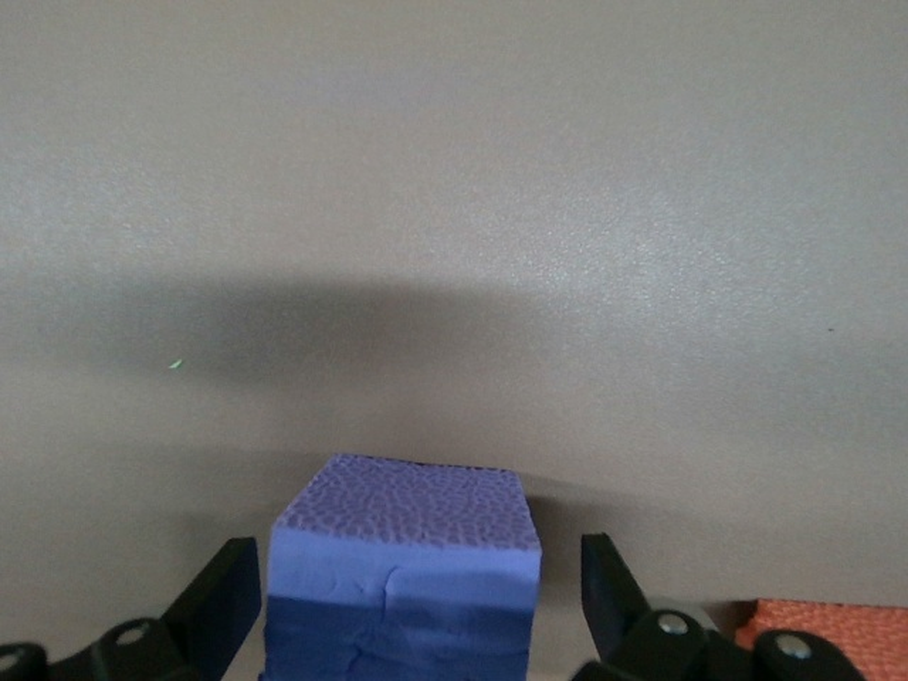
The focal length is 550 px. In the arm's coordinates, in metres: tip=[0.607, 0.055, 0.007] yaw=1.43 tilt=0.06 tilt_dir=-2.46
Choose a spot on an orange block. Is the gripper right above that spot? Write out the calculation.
Orange block: at (871, 634)
Spot straight below the gripper: (421, 542)
Gap right in the image ~ 0.136 m
Gap up in the image ~ -0.030 m
Image right, in the arm's axes = (cos(yaw), sin(yaw)) = (cos(1.43), sin(1.43)) = (0.140, 0.990)
Image up, in the arm's axes = (-sin(yaw), cos(yaw)) = (-0.990, 0.140)
Move = gap right * image right + gap up * image up = 0.136 * (0.140, 0.990) + (-0.030) * (-0.990, 0.140) = (0.049, 0.130) m
Target = tip + move = (0.607, 0.055) + (0.049, 0.130) = (0.656, 0.185) m
Length of the move = sqrt(0.049**2 + 0.130**2) = 0.139 m
Lined up (within 0.02 m)? 0.139 >= 0.02, so no
